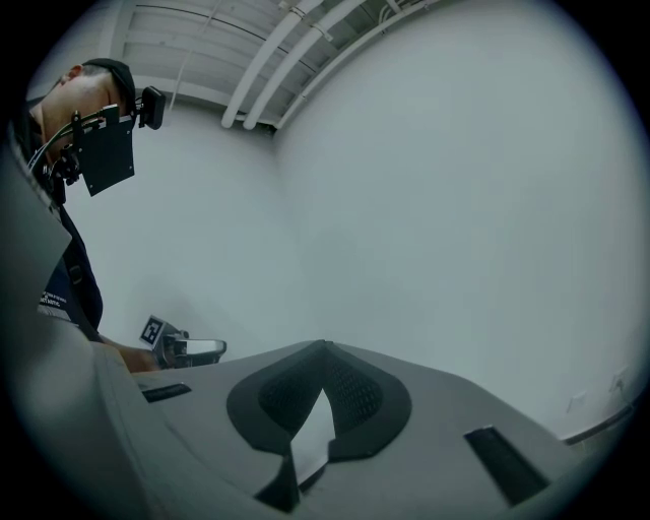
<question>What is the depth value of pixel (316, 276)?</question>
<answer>about 49.4 inches</answer>
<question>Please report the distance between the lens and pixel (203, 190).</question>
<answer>about 39.6 inches</answer>
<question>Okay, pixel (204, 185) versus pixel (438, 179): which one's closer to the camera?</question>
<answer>pixel (438, 179)</answer>
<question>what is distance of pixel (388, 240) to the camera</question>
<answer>about 36.6 inches</answer>
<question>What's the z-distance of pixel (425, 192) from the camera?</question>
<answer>about 30.3 inches</answer>
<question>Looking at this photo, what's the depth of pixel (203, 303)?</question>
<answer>about 30.0 inches</answer>
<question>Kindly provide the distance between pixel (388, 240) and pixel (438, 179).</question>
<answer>about 18.8 inches</answer>
